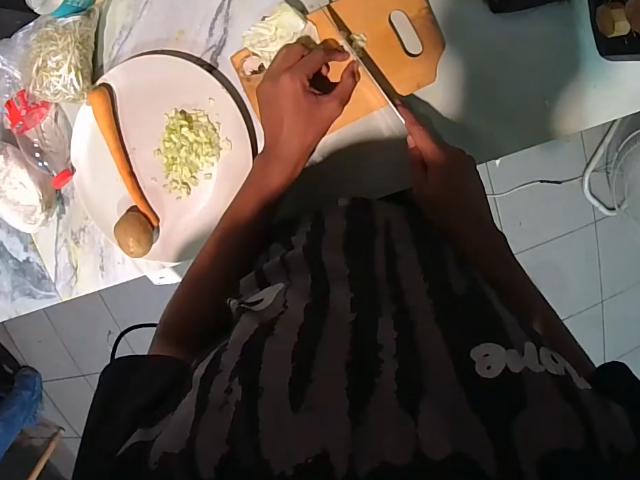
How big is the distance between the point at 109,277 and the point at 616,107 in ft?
2.500

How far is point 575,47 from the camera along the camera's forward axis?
43.0cm

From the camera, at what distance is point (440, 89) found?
46.3 centimetres

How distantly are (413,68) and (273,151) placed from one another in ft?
0.600

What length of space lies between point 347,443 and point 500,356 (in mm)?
112

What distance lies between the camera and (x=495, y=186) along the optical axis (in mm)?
1422

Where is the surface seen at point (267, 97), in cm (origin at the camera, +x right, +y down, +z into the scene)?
(-5.8, -14.6, 42.3)

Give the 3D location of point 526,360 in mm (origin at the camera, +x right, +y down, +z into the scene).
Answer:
(126, 80, 238)

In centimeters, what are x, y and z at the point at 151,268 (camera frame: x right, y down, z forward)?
(-23.7, 4.4, 56.0)

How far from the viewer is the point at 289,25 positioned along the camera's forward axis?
1.380 feet

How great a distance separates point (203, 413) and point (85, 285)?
464mm

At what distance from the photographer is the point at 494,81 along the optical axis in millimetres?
447

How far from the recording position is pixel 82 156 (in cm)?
49.3

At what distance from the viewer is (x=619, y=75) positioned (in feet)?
1.439

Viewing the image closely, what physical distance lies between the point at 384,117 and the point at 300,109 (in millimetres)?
118

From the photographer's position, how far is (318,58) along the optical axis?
0.401 m

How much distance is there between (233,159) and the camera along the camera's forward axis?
0.491 meters
